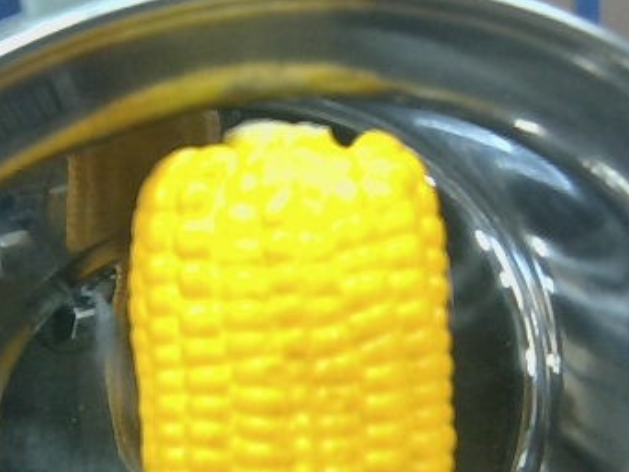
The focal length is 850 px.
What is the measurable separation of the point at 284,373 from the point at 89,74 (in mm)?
52

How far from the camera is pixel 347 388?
123 mm

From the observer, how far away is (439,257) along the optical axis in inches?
5.15

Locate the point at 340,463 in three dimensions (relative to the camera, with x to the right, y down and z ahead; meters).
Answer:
(0.004, 0.033, 0.124)

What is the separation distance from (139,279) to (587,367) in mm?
136

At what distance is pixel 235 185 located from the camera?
0.121m

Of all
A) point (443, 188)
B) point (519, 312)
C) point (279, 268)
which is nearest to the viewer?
point (279, 268)

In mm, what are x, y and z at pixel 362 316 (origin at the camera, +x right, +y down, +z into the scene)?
(7, 12, 123)

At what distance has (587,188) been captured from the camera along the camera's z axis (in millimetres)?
177

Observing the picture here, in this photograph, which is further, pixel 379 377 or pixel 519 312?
pixel 519 312

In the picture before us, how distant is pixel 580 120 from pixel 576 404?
9.9 centimetres

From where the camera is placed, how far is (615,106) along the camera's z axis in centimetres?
15.0

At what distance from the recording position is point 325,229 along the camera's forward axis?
0.120 m

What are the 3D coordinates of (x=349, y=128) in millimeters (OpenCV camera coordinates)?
(6, -20, 163)

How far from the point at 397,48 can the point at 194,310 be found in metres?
0.053

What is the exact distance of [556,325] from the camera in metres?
0.220

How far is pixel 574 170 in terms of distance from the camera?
166 mm

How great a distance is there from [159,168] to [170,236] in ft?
0.050

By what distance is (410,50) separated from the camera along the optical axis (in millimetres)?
138

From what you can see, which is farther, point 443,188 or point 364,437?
point 443,188

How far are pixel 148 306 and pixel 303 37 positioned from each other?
0.154ft

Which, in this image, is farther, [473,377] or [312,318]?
[473,377]

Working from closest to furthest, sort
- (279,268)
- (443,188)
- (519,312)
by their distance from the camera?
1. (279,268)
2. (443,188)
3. (519,312)
